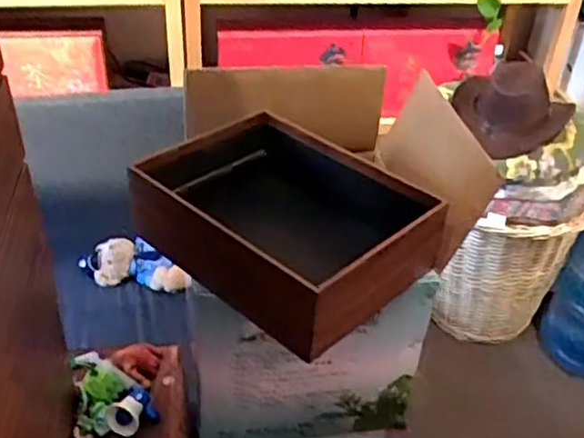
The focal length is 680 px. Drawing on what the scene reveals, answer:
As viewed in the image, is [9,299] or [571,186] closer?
[9,299]

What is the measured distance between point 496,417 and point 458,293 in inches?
13.39

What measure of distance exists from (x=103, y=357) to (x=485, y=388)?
893 mm

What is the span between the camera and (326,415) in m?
1.011

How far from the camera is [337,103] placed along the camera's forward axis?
1.086m

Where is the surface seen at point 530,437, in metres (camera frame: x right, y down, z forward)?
(0.547, 0.501, 1.548)

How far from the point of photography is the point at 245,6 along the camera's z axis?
188.7cm

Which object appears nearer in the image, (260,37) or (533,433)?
(533,433)

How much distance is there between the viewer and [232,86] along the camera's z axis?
1102 millimetres

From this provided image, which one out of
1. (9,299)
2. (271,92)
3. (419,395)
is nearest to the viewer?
(9,299)

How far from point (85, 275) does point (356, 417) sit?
1031 mm

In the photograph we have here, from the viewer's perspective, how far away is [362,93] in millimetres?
1058

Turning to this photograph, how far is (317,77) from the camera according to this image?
103.8cm

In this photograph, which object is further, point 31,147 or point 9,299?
point 31,147

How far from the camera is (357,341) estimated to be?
3.035ft

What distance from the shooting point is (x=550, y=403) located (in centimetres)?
158.8

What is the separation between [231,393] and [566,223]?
3.112 feet

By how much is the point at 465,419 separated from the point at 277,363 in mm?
779

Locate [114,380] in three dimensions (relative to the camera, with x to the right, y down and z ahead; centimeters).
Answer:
(-30.3, 27.5, 115.0)

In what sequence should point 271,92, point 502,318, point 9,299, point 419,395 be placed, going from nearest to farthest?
point 9,299 < point 271,92 < point 419,395 < point 502,318

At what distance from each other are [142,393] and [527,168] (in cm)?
93.9

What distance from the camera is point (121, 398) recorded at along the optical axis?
1.133 m

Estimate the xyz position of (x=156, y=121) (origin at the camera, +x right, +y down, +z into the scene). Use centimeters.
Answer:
(-34.0, -24.5, 169.5)
